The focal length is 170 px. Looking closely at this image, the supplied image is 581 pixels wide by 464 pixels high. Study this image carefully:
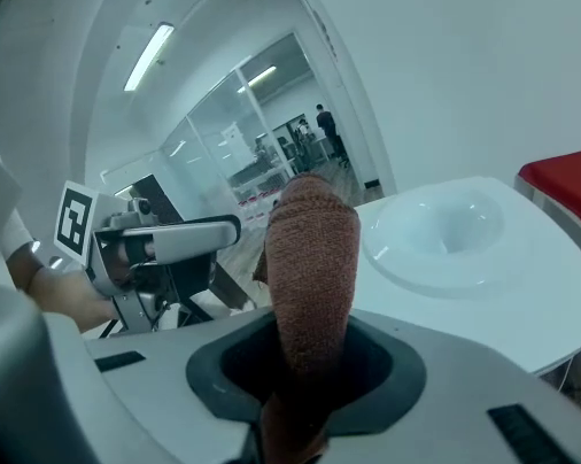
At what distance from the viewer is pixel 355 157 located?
2.070m

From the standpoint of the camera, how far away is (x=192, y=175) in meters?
3.448

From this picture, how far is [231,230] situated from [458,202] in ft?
0.851

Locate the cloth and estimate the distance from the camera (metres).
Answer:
[311,265], 0.075 metres

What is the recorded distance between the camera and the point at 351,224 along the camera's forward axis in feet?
0.258

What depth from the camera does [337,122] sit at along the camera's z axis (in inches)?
76.15

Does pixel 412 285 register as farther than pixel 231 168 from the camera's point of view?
No

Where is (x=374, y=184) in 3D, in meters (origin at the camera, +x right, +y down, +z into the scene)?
(1.172, -0.662, 2.185)

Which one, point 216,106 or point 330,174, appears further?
point 330,174

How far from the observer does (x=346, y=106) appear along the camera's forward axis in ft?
5.638

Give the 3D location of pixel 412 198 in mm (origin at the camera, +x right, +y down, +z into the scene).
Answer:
(179, -49, 215)

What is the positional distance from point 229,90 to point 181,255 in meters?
3.134

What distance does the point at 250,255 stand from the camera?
2.476 meters

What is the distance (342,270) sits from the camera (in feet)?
0.249

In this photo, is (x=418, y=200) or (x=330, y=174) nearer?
(x=418, y=200)

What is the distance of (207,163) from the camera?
314.7 cm

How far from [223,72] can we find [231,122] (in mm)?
795

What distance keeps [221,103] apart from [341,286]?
3.333 metres
